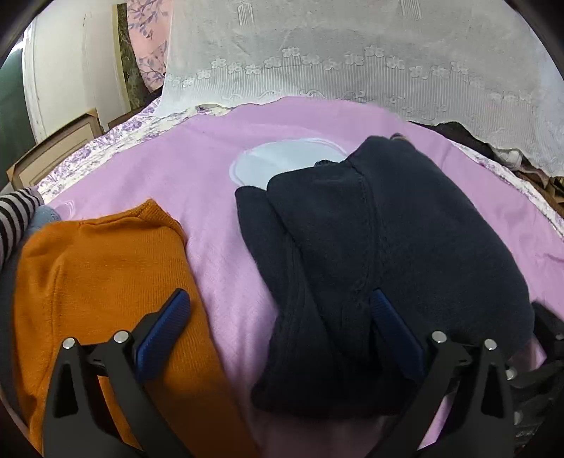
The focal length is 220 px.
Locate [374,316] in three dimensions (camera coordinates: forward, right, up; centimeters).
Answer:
(9.3, 4.7, -4.2)

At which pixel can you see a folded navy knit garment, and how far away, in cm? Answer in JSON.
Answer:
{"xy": [370, 247], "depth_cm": 11.3}

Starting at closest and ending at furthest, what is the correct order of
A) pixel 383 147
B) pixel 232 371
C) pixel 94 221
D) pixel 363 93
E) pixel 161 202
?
1. pixel 232 371
2. pixel 94 221
3. pixel 383 147
4. pixel 161 202
5. pixel 363 93

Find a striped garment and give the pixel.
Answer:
(14,215)

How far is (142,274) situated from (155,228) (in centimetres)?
4.6

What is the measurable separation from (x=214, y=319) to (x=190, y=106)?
0.621m

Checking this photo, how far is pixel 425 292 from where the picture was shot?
0.310 feet

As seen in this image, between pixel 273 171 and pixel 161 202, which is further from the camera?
pixel 273 171

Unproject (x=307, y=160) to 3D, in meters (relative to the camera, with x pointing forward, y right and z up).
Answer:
(0.266, 0.037, 0.090)

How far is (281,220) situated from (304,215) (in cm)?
1.8

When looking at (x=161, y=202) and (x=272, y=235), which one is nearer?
(x=272, y=235)

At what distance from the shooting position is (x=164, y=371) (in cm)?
7.2

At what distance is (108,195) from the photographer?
0.221 meters

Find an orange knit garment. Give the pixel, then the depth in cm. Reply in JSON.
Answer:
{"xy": [102, 275], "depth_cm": 9.7}

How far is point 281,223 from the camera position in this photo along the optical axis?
140mm

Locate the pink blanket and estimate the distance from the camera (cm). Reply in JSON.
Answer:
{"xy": [183, 169], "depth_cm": 26.1}

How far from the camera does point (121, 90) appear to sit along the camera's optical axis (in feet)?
2.789

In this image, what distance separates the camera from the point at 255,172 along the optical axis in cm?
24.6

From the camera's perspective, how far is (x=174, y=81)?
1.765 feet

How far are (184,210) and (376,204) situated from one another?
0.173 meters

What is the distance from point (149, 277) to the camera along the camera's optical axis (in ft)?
0.362

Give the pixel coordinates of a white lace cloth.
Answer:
(353, 53)
